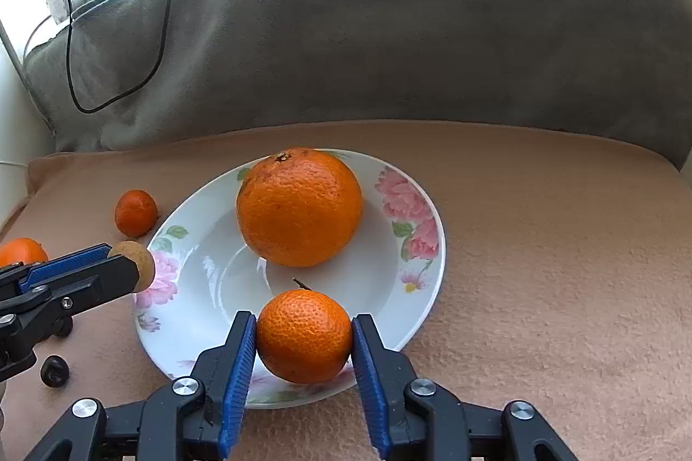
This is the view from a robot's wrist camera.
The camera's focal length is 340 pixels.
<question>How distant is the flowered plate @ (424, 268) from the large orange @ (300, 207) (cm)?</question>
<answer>Best guess: 6.7 centimetres.</answer>
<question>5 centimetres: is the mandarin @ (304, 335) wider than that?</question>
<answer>no</answer>
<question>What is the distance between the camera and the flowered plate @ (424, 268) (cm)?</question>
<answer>The depth is 15.3 centimetres.</answer>
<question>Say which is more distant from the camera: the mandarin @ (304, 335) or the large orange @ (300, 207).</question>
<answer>The large orange is further.</answer>
